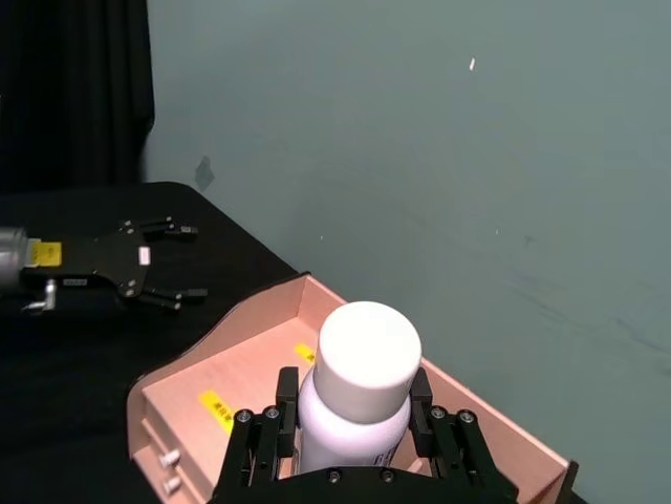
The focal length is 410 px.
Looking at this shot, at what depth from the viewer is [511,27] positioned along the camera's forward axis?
39.5 cm

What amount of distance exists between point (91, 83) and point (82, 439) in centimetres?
74.0

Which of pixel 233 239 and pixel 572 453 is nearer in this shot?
pixel 572 453

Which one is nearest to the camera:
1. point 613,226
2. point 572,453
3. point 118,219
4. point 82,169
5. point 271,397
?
point 271,397

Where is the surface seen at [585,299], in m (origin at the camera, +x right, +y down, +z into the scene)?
(0.248, 0.047, 0.402)

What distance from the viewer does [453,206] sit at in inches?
18.75

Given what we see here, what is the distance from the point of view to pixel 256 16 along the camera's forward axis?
63.1 cm

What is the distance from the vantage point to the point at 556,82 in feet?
1.243

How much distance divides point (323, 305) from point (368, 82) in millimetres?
292

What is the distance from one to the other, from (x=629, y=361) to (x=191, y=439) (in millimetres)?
395

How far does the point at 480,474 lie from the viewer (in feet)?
0.385

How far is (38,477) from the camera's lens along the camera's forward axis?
1.072 ft

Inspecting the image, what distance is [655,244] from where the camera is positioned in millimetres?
354

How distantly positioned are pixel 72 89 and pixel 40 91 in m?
0.061

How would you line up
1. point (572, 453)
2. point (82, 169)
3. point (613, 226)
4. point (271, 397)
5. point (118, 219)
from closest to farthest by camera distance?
1. point (271, 397)
2. point (613, 226)
3. point (572, 453)
4. point (118, 219)
5. point (82, 169)

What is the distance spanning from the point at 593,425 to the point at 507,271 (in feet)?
0.585

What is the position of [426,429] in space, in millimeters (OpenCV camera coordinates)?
(31, 60, 138)

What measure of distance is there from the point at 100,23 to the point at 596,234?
92.6 cm

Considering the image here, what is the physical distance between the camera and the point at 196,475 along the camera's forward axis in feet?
0.963

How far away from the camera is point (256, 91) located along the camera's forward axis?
66.9 cm

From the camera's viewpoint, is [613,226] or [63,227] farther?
[63,227]

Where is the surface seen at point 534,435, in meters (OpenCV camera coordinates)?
(0.230, 0.209, 0.468)

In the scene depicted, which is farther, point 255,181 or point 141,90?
point 141,90
